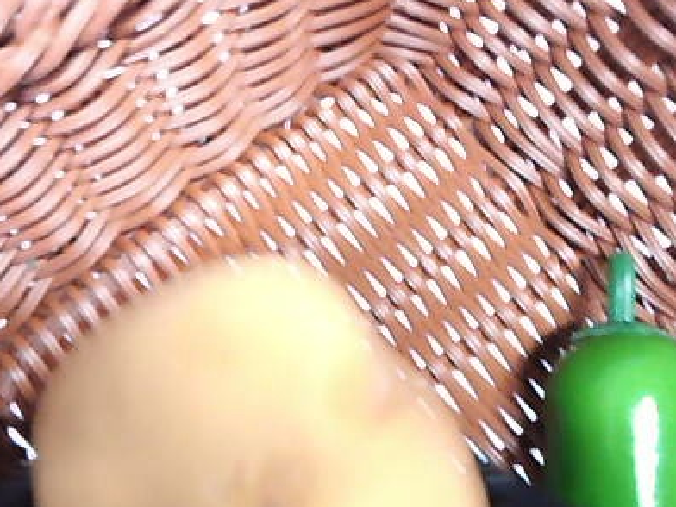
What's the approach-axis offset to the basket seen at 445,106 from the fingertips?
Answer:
0.110 m
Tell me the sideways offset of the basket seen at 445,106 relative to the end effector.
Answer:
right by 0.052 m
